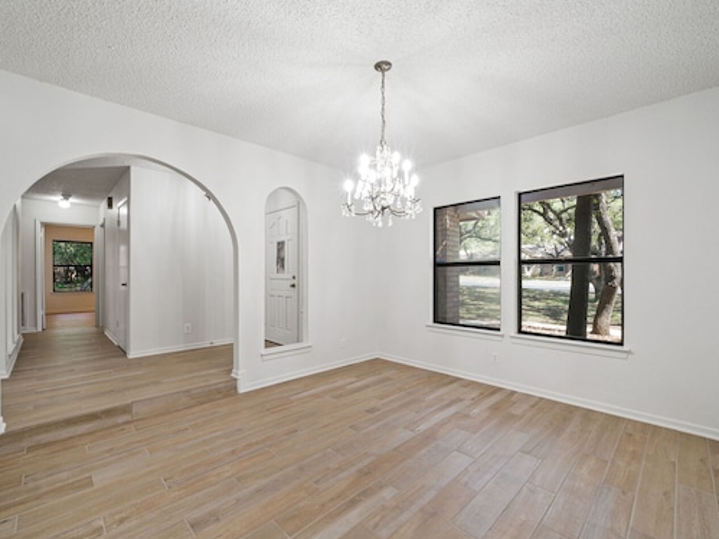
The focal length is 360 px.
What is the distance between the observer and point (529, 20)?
202 cm

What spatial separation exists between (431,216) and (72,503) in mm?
4184

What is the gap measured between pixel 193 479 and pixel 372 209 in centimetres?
216

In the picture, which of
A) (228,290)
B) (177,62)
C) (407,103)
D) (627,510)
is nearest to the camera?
(627,510)

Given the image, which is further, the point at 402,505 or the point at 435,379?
the point at 435,379

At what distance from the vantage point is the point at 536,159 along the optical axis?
368 cm

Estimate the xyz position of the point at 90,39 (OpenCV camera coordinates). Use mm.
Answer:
(-1672, -1425, 2222)

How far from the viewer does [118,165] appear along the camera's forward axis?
4.69 metres

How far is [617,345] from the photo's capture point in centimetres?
319

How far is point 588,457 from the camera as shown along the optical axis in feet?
7.89

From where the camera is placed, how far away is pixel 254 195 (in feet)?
12.8

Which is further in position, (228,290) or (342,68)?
(228,290)

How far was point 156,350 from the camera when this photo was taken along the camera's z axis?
4877 millimetres

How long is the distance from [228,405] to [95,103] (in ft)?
9.23

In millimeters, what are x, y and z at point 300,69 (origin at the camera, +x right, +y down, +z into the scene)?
(-416, -1406, 2520)

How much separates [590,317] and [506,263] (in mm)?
946

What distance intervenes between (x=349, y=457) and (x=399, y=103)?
277 cm

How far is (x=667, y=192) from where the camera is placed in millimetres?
2911

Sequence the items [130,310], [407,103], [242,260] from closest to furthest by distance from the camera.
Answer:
[407,103] < [242,260] < [130,310]

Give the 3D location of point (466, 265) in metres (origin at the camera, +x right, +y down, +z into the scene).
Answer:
(1.32, -0.04, 4.40)

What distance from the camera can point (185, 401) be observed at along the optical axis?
10.8 ft

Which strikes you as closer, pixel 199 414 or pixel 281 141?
pixel 199 414

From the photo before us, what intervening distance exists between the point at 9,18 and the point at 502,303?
4.42 meters
